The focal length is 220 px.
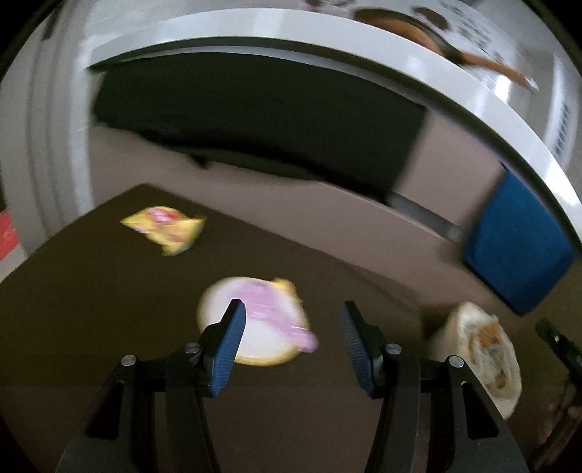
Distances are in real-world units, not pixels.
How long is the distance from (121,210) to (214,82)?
0.787 feet

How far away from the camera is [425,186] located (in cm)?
27.7

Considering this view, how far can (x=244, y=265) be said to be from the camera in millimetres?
273

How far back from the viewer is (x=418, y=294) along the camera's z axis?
13.19 inches

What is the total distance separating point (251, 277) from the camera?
0.26 m

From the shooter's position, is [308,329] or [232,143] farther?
[232,143]

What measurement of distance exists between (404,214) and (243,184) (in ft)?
0.86

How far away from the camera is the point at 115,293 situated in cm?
17.2

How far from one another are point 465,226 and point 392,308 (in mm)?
184

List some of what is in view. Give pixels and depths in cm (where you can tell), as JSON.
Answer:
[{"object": "yellow wrapper", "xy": [166, 231], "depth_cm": 25.5}, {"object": "lined bin", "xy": [480, 357]}, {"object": "pink-and-white wrapper", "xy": [264, 301], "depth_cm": 21.9}, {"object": "dark table", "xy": [91, 309]}]

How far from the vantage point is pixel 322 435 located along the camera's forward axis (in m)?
0.13

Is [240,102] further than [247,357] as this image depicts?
Yes

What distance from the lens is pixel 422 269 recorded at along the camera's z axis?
1.119 ft

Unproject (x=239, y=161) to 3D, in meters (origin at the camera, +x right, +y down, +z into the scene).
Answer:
(-0.078, -0.127, 0.313)

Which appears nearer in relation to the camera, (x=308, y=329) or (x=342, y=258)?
(x=308, y=329)

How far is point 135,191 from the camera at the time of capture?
1.055 feet

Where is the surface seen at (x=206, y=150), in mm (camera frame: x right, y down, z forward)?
(-134, -150, 313)

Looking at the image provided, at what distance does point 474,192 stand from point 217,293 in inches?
15.04
